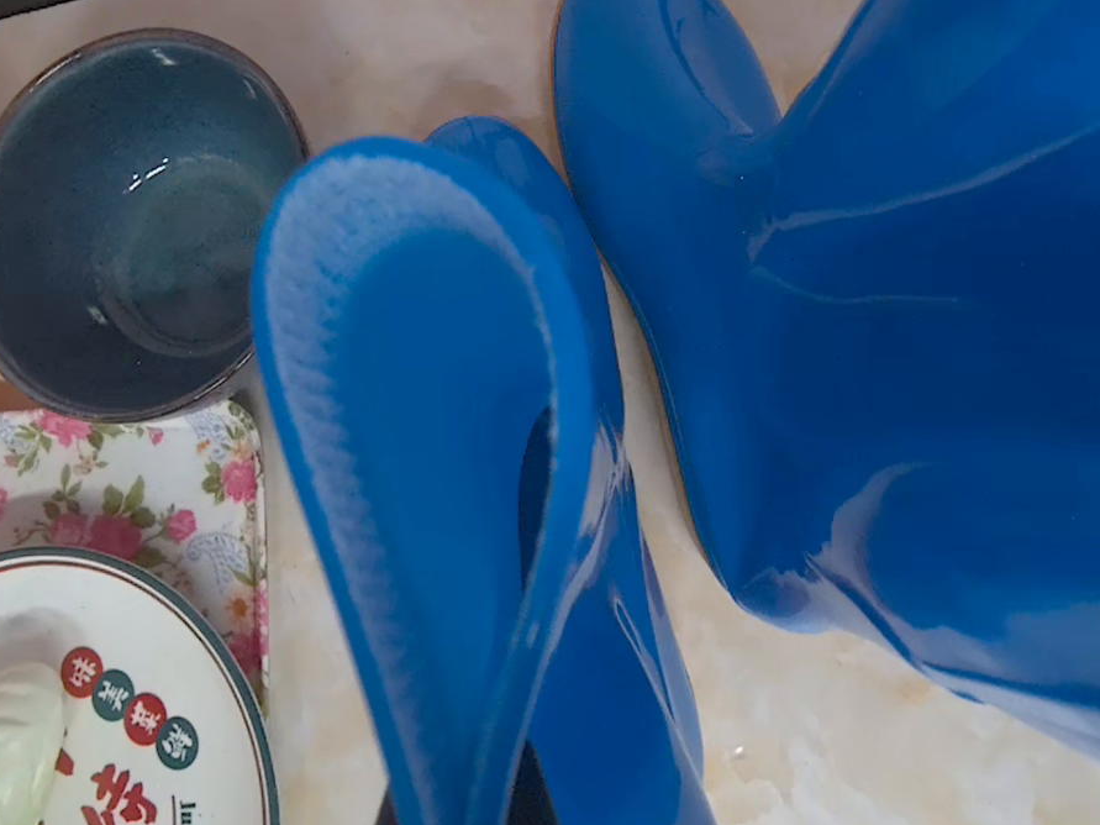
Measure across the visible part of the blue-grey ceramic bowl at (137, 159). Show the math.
Real span ≈ 13.8 cm
Opposite edges: (69, 413), (174, 30)
Apparent span = √((174 - 69)² + (413 - 30)²) = 397 px
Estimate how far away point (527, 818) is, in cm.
7.9
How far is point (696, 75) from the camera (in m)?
0.294
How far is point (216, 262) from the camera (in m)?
0.349
